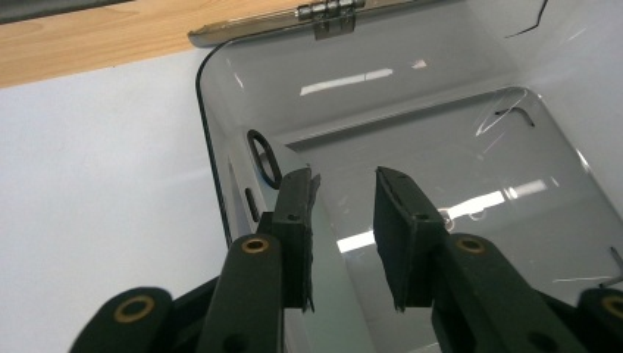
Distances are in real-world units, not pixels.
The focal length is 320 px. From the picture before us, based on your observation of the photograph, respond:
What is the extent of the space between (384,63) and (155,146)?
0.533ft

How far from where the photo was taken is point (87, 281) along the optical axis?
0.619 ft

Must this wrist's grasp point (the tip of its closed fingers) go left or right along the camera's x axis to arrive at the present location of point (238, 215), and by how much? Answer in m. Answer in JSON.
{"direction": "left", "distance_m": 0.034}

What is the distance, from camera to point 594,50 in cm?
19.1

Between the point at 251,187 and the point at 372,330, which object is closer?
the point at 251,187

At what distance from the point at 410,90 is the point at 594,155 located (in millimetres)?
127

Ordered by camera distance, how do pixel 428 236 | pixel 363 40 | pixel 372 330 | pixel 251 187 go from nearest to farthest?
pixel 428 236 → pixel 251 187 → pixel 363 40 → pixel 372 330

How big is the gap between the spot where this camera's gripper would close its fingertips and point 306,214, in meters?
0.035

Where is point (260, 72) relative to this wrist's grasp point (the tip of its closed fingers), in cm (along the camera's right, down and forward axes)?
(-3.5, -5.8, 4.3)

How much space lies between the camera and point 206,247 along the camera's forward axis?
19.7 centimetres

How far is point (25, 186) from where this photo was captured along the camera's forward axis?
211 mm

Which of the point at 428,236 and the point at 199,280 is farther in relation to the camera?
the point at 199,280

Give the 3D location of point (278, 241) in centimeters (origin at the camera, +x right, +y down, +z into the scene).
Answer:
(-0.8, 1.5, 7.2)

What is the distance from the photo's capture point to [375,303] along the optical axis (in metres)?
0.183

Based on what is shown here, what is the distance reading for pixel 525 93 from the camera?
0.240 m

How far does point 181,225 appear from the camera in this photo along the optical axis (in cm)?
20.1

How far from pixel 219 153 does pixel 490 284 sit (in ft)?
0.304

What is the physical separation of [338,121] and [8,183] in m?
0.227

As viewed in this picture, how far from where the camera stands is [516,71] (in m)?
0.234

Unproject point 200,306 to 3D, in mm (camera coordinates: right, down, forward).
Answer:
(-22, 26, 64)

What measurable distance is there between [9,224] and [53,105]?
9.0 centimetres

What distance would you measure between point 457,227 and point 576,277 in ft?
0.241

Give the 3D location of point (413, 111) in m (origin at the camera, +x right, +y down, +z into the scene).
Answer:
(0.074, -0.048, 0.233)

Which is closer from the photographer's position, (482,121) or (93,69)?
(482,121)

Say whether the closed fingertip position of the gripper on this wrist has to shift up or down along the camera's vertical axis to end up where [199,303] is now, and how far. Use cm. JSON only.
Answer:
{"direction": "down", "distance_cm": 1.8}

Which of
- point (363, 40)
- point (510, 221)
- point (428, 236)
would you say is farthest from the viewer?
point (510, 221)

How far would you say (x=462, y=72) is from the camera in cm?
22.1
